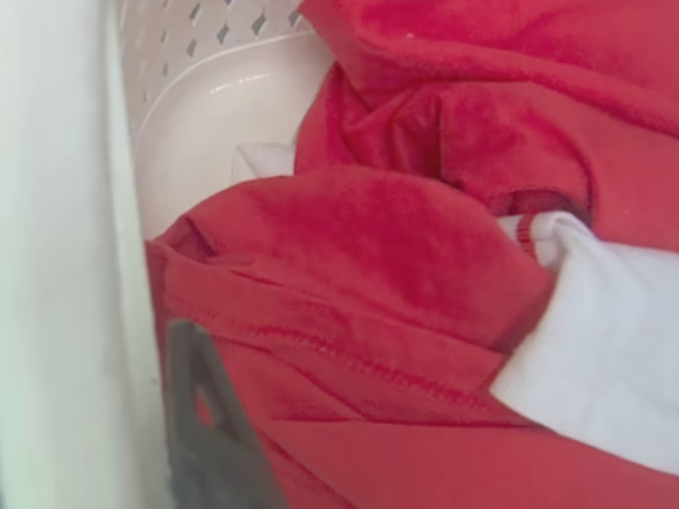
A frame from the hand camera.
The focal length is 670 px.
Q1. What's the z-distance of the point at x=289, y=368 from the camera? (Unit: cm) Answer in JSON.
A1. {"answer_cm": 20.3}

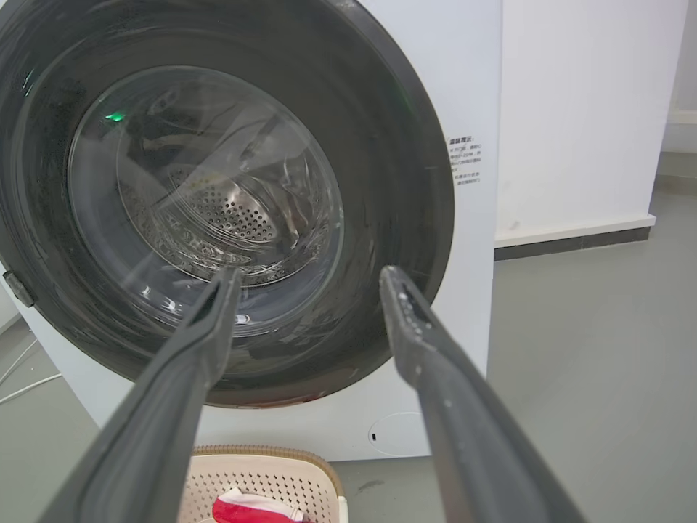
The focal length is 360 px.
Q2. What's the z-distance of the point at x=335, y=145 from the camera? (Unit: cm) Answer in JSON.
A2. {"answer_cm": 31.6}

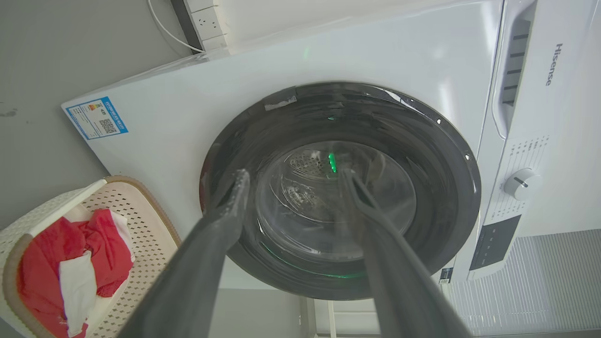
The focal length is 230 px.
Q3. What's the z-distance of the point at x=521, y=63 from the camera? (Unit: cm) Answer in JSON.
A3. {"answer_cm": 29.4}

